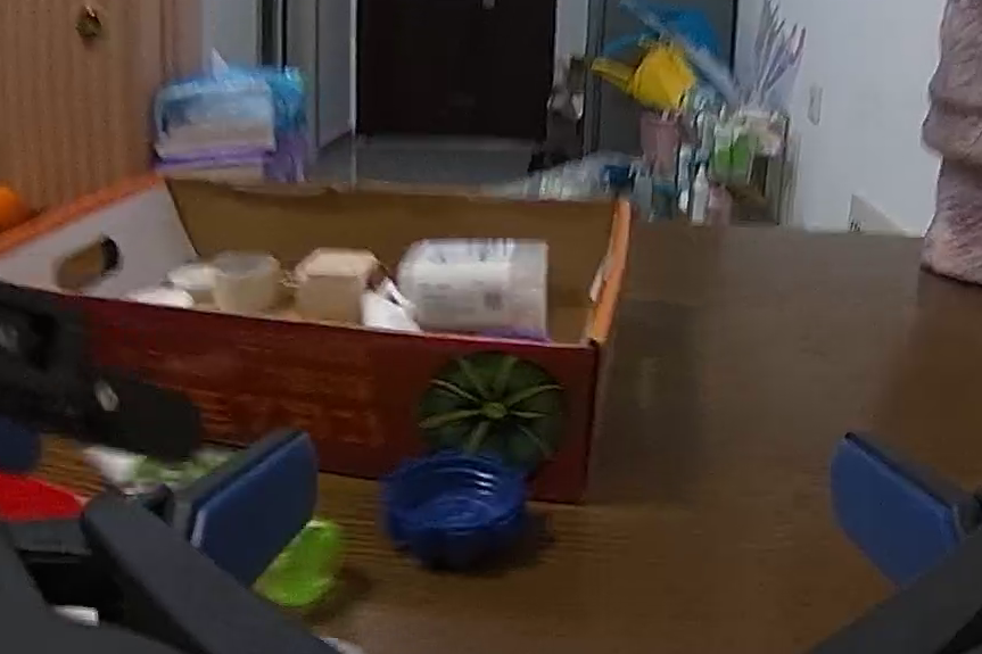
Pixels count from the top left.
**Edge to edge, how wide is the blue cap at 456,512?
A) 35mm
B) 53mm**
B

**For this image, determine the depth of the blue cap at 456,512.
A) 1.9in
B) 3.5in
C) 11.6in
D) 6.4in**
C

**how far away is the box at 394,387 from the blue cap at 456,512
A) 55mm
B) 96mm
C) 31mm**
A

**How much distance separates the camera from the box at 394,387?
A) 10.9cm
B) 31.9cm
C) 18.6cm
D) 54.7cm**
B

